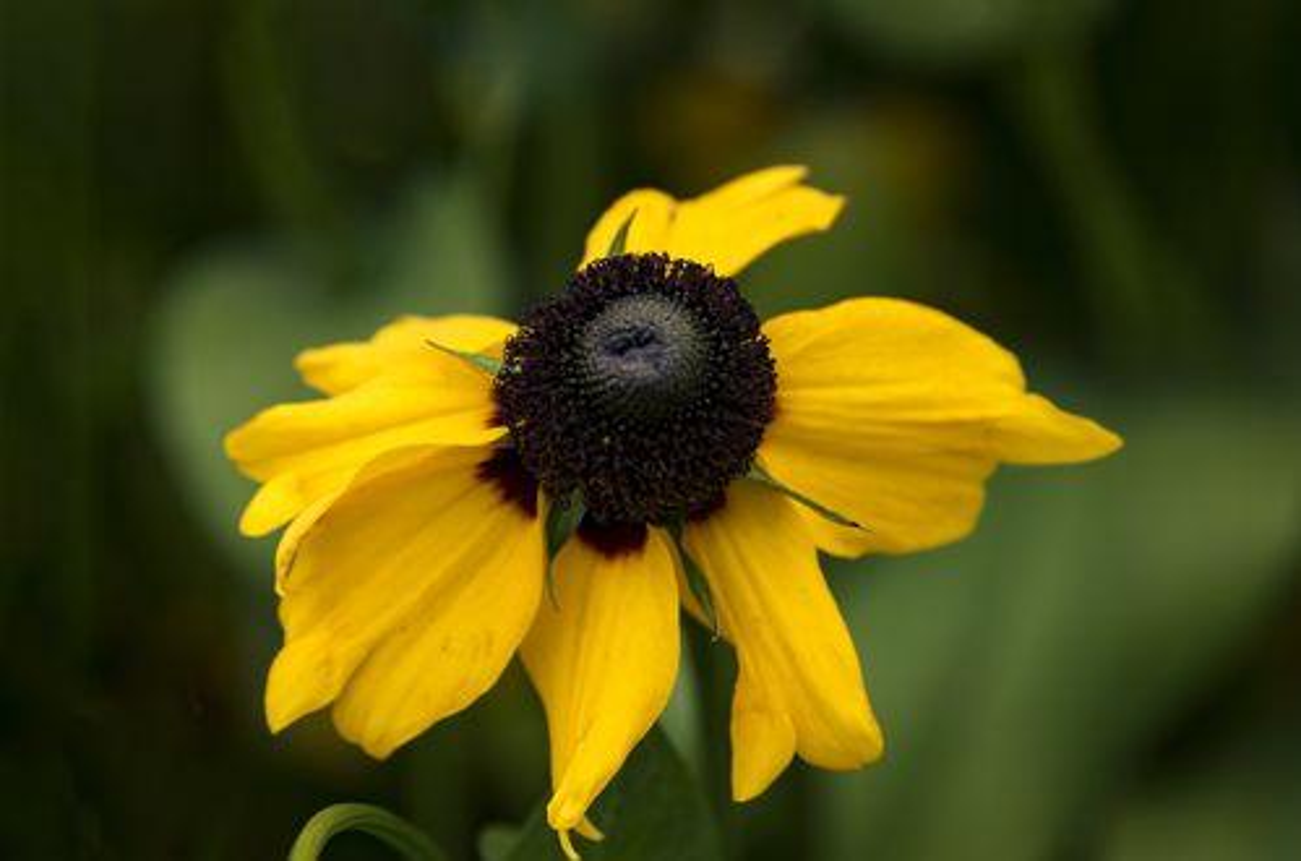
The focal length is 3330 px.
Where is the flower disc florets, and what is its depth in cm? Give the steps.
Pixel: (640, 390)
Edge pixels: (522, 460), (754, 317)
Size in the image = sqrt((754 - 522)**2 + (460 - 317)**2) = 273 px
Actual size ~ 1.7 cm
Depth = focal length * actual size / size in the image = 3330 * 1.7 / 273 = 20.7 cm
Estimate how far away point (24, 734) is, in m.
0.262
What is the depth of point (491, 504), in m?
0.215
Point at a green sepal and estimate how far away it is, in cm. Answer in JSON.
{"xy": [804, 499], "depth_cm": 21.4}
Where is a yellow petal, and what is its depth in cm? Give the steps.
Pixel: (903, 421)
Edge pixels: (778, 403), (1114, 450)
Size in the image = sqrt((1114 - 778)**2 + (450 - 403)**2) = 339 px
Actual size ~ 2.2 cm
Depth = focal length * actual size / size in the image = 3330 * 2.2 / 339 = 21.6 cm
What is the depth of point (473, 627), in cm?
20.9
